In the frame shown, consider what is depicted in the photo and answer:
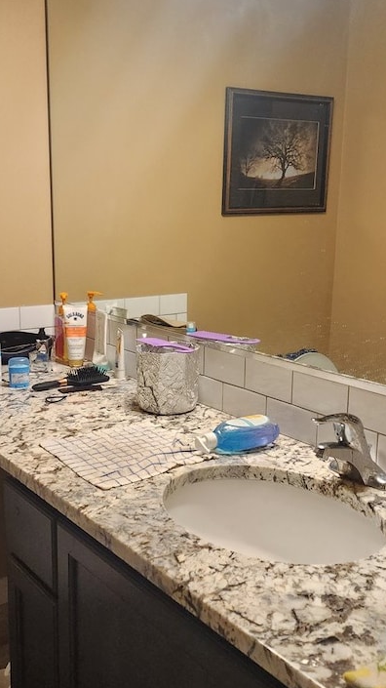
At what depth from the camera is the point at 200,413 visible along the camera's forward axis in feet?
5.80

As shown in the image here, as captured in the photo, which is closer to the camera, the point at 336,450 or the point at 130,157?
the point at 336,450

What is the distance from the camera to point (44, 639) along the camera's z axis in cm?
141

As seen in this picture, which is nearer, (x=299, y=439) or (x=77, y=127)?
(x=299, y=439)

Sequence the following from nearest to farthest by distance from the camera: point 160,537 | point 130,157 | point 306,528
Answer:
point 160,537 < point 306,528 < point 130,157

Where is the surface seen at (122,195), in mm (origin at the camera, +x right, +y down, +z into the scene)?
(-207, -432, 2161)

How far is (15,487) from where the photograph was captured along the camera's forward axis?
1.44 metres

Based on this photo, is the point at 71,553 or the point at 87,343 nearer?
the point at 71,553

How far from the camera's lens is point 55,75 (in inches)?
90.0

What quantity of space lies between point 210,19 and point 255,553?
1248 mm

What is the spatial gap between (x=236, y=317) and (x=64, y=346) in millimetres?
630

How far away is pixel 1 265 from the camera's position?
7.55ft

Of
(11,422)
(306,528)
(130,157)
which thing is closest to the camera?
(306,528)

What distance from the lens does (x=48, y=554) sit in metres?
1.35

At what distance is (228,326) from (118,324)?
0.48 m

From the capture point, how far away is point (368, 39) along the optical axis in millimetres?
1374

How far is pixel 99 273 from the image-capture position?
88.4 inches

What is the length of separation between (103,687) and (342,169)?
1.04 metres

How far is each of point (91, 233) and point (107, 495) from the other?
1182mm

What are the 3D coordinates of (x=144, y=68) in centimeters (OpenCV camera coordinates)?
(-13, -76, 206)

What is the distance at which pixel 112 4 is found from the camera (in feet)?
6.90

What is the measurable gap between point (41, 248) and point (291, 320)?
1075mm

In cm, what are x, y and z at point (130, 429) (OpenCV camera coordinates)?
(-14, 19, 163)
